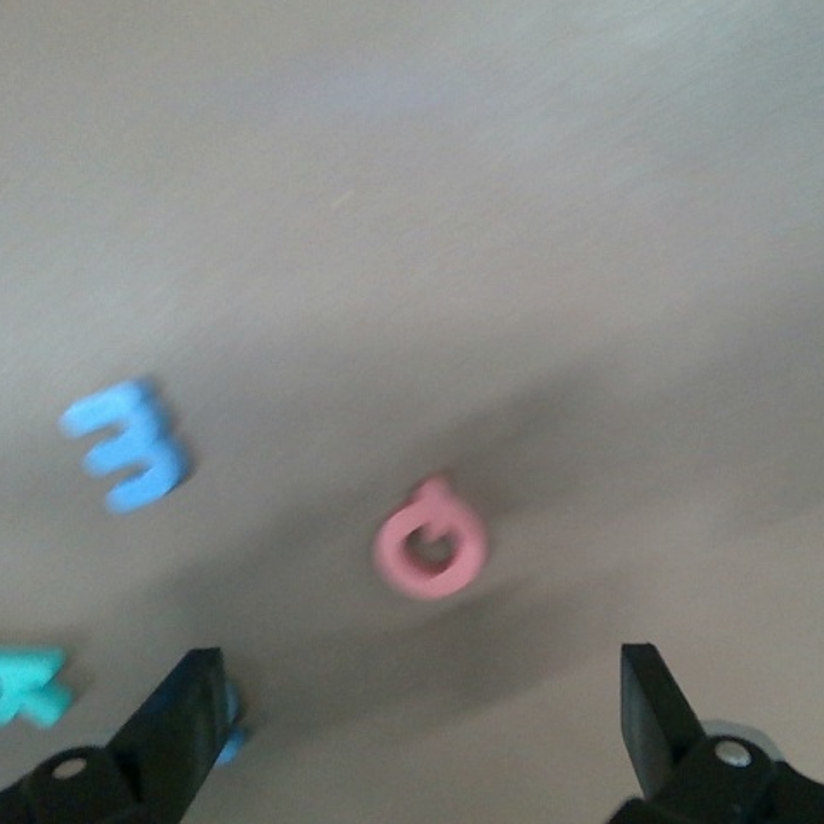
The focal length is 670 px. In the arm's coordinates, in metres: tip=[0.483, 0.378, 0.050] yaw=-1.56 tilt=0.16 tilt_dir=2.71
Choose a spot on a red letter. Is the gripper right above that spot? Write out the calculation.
Red letter: pixel (428, 540)
Where the gripper would land: (444, 558)
Offset right in the picture ≈ -0.006 m
Offset up in the picture ≈ 0.004 m
Picture right, in the arm's axes = (cos(yaw), sin(yaw)) = (cos(-1.56), sin(-1.56)) = (0.011, -1.000)
Picture up, in the arm's axes = (-sin(yaw), cos(yaw)) = (1.000, 0.011)
Move = offset right × picture right + offset up × picture up = -0.006 × (0.011, -1.000) + 0.004 × (1.000, 0.011) = (0.004, 0.006) m
Goal = tip + move = (0.483, 0.378) + (0.004, 0.006) = (0.487, 0.384) m
Distance to move = √(0.004² + 0.006²) = 0.007 m
Lined up (within 0.02 m)? 0.007 < 0.02, so yes
